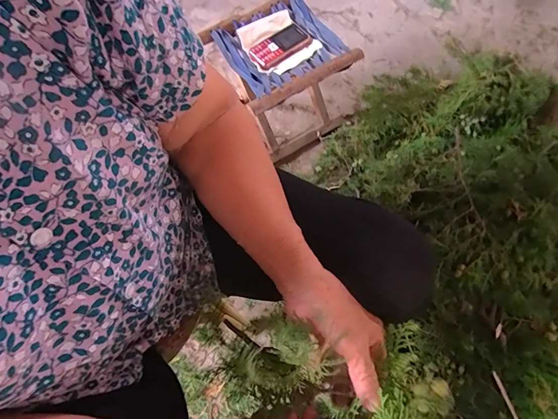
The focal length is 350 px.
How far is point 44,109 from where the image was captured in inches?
7.80

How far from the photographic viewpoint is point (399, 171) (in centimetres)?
72.4

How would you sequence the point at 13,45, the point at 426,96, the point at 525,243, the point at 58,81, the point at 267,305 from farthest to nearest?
the point at 426,96
the point at 267,305
the point at 525,243
the point at 58,81
the point at 13,45

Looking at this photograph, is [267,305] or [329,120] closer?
[267,305]

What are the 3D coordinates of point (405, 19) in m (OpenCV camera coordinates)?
(0.370, -0.554, 1.034)

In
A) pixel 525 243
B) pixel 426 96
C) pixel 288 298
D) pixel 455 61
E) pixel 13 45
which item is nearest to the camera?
pixel 13 45

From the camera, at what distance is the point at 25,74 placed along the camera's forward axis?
0.607 feet

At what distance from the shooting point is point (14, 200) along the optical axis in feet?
0.684

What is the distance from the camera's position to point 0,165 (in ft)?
0.637

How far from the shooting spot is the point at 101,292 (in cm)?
26.5

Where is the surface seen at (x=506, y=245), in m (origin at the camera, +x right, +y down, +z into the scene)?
(0.363, 0.057, 0.564)

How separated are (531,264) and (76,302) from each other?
628 millimetres

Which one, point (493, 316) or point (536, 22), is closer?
point (493, 316)

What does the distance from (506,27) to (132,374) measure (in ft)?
4.129

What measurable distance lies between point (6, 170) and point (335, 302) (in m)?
0.246

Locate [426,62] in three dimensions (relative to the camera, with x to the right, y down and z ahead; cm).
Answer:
(39.5, -39.4, 94.7)

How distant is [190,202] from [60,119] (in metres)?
0.176

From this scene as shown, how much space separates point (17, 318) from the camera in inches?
8.52

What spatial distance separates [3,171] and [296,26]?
0.657 m

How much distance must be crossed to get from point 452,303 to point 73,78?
2.047ft

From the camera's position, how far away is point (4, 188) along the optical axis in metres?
0.201

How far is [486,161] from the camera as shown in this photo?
2.316ft
